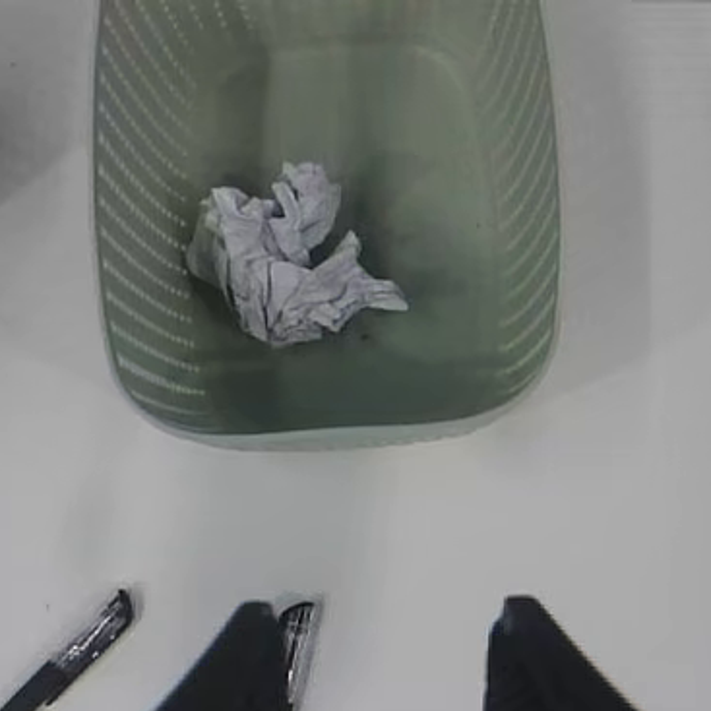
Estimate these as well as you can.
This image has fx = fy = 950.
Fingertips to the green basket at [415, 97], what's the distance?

33.7 centimetres

